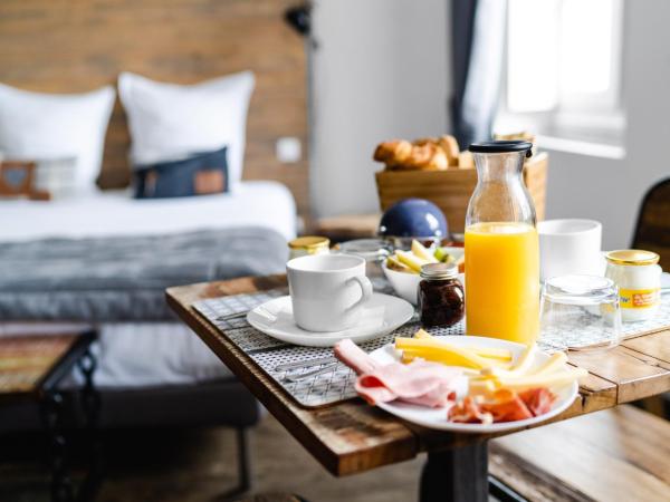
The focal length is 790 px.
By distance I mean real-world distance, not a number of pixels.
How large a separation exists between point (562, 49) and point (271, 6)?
4.82 ft

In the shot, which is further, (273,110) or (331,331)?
(273,110)

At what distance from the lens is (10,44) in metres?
3.88

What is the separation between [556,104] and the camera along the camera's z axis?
3.18 metres

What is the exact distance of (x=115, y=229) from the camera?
2.90 m

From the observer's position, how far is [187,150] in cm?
356

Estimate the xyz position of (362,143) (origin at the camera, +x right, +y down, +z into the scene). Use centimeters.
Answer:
(14, -55, 402)

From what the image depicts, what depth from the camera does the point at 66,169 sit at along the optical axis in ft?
11.4

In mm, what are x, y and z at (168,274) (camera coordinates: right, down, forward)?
(-456, 66, 2166)

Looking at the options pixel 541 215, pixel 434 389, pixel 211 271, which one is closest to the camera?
pixel 434 389

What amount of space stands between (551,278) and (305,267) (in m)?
0.33

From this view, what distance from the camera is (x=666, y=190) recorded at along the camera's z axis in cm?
166

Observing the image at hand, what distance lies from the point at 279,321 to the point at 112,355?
121 cm

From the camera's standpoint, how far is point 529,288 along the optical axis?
96 cm

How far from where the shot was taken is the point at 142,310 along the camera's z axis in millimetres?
2123

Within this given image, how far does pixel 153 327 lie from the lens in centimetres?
214

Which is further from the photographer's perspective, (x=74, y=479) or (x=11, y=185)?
(x=11, y=185)

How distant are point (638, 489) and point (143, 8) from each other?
3.32 meters

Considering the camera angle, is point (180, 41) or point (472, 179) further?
point (180, 41)

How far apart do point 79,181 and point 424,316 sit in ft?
9.45

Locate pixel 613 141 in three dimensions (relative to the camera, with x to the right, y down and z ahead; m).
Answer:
(0.98, -0.39, 2.79)

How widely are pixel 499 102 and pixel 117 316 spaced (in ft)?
6.41

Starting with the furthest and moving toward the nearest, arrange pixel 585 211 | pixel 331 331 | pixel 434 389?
pixel 585 211
pixel 331 331
pixel 434 389
